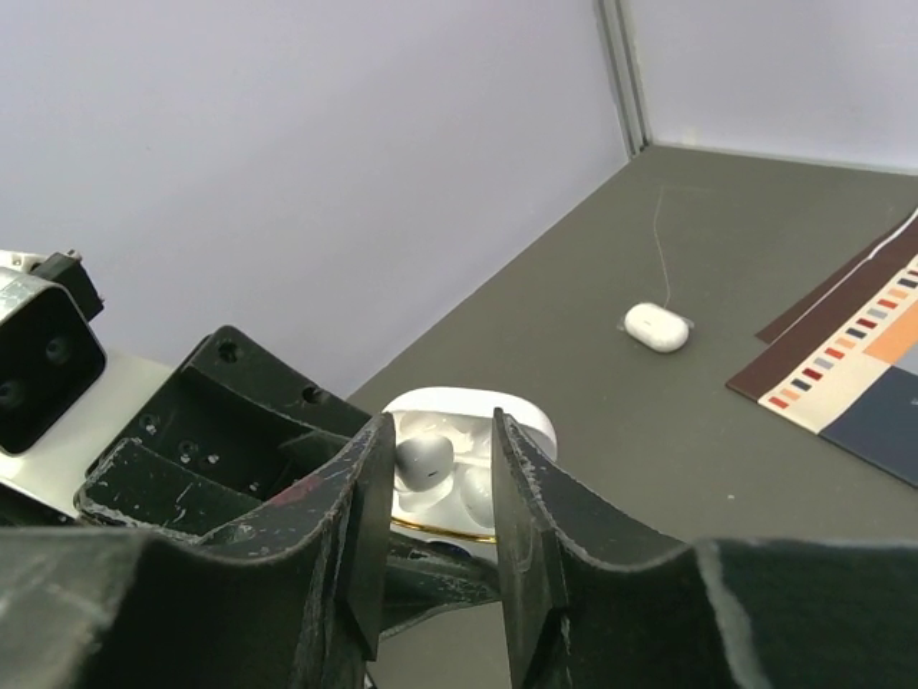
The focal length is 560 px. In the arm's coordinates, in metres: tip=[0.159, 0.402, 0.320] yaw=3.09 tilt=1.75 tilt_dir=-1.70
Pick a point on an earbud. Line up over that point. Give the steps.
Earbud: at (476, 481)
Going straight down, the gripper lands at: (459, 451)
Offset right in the picture ≈ 0.002 m
Offset up in the picture ≈ -0.008 m
Picture right, in the arm's axes = (cos(yaw), sin(yaw)) = (cos(3.09), sin(3.09)) = (-0.999, 0.052)
Picture up, in the arm's axes = (-sin(yaw), cos(yaw)) = (-0.052, -0.999)
Move = offset right × picture right + offset up × picture up = 0.002 × (-0.999, 0.052) + (-0.008) × (-0.052, -0.999) = (-0.002, 0.008) m
New position = tip + move = (0.159, 0.402) + (-0.002, 0.008) = (0.157, 0.410) m
Length of the move = √((-0.002)² + 0.008²) = 0.008 m
Lined up before the move (within 0.02 m)? 0.008 < 0.02, so yes
